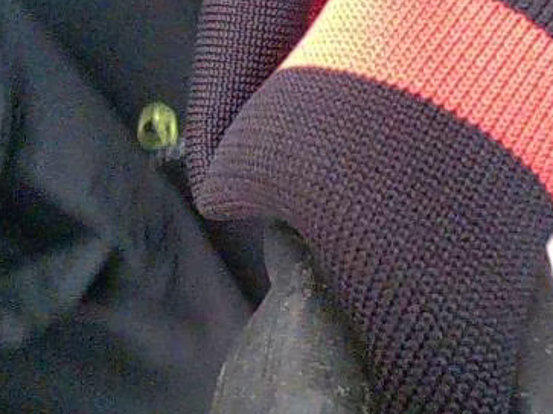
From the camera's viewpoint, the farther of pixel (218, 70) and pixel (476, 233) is pixel (218, 70).
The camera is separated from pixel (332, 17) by 71 mm.
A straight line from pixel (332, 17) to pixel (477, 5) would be 17 mm long.
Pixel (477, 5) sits 61 mm from the camera.
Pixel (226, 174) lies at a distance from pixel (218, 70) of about 30 mm.
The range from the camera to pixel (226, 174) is 74 mm.
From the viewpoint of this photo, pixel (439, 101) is 60 mm away.
